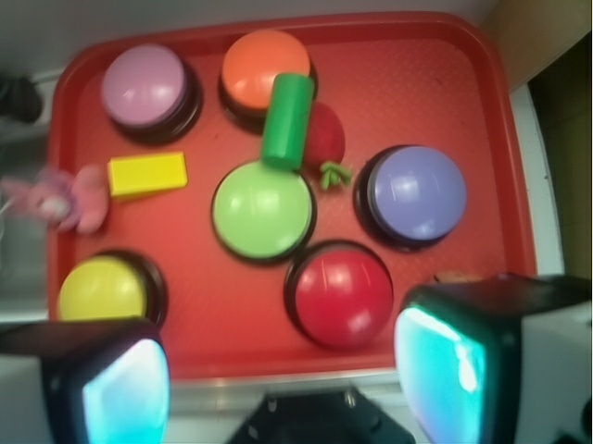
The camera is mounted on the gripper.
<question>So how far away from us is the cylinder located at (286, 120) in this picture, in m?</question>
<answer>0.203</answer>
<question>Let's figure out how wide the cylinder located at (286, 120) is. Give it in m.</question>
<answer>0.028</answer>
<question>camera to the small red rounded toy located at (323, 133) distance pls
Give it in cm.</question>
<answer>22.0</answer>
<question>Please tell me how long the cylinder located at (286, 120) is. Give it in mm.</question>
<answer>67</answer>
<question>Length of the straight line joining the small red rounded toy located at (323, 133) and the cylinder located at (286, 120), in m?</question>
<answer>0.032</answer>
